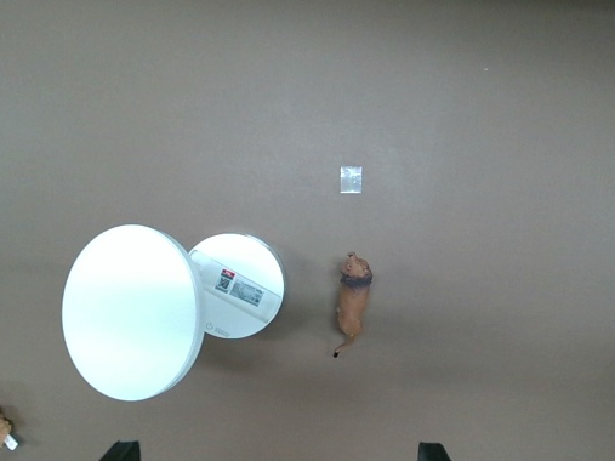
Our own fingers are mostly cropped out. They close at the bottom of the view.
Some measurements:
Input: How should I move — left/right, up/down — so the gripper aims at the lion statue at 352,303? Report lengths in cm.
Output: 5 cm to the right, then 0 cm up
Input: How far is the lion statue at 352,303 from me, looking through this camera? Report lengths in cm.
Output: 50 cm
